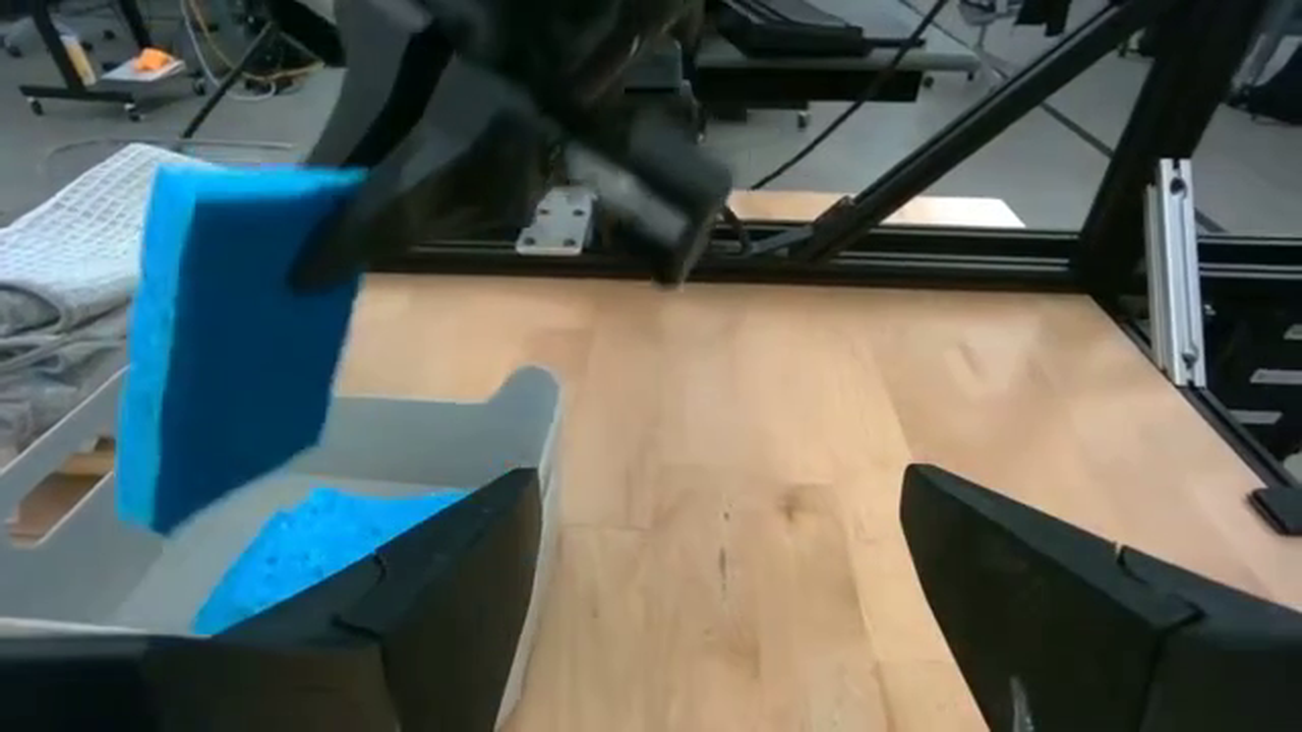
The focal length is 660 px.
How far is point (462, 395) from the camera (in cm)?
40.0
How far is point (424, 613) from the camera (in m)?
0.065
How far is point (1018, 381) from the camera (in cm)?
41.7
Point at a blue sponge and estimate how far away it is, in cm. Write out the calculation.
Pixel: (237, 342)
Endpoints: (130, 333), (335, 361)
Span in the image = √((335 - 130)² + (361 - 333)²) = 207 px
Physical span ≈ 5.5 cm
Distance = focal length · physical span / span in the image = 660 · 5.5 / 207 = 17.5 cm
